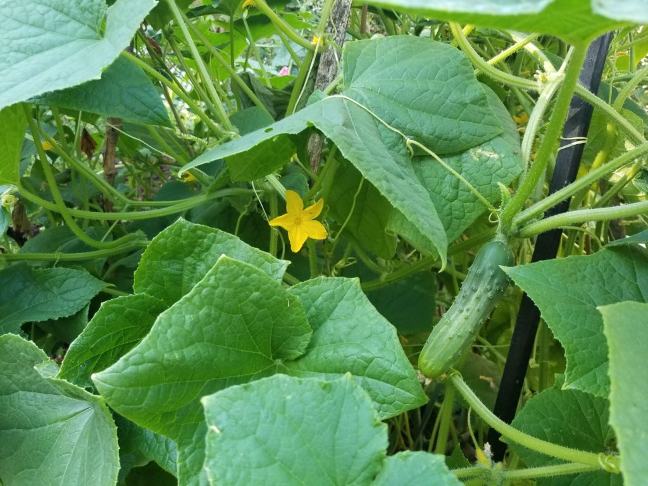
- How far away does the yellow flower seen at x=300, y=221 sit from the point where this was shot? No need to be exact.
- 628 millimetres
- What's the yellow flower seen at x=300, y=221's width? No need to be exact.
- 39 millimetres
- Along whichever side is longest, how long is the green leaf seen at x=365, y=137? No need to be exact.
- 217 millimetres
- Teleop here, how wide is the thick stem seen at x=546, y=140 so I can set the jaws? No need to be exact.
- 9 millimetres
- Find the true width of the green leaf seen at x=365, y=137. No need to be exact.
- 149 millimetres
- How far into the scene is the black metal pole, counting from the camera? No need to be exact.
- 595 millimetres
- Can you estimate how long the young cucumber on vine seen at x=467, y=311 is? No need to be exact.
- 100 millimetres
